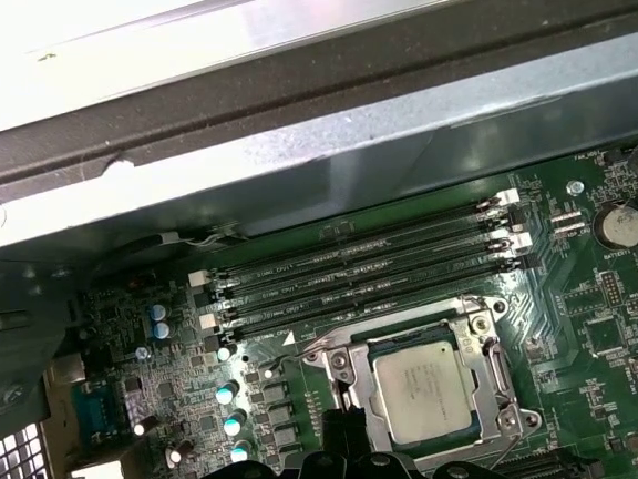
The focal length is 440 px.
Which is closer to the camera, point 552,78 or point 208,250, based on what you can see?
point 552,78

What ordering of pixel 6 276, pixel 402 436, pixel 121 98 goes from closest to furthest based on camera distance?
pixel 121 98 < pixel 6 276 < pixel 402 436

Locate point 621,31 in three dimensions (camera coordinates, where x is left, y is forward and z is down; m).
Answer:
(-0.048, 0.071, -0.033)

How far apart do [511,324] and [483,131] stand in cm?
11.9

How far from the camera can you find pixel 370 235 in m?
0.22

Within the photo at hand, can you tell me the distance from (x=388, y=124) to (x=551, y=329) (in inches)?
7.30

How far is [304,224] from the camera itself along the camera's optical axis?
215 millimetres

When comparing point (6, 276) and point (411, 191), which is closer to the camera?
point (6, 276)

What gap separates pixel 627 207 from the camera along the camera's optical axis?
0.691 feet

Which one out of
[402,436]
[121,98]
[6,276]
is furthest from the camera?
[402,436]

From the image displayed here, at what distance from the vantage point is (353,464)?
0.365 ft

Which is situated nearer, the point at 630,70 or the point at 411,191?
the point at 630,70

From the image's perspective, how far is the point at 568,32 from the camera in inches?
2.79

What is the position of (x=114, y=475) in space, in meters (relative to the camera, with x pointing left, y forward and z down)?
(0.088, 0.185, 0.102)

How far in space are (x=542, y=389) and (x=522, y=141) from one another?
12.4cm

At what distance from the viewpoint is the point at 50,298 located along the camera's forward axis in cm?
16.6

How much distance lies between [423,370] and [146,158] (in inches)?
6.77

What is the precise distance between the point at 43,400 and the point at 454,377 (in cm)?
18.4

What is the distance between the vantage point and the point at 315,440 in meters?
0.21

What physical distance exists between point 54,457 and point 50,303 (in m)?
0.07

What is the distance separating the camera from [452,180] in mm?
207

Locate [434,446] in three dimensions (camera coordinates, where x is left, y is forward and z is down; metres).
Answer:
(-0.055, 0.207, 0.098)

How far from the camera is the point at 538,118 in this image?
0.433 ft
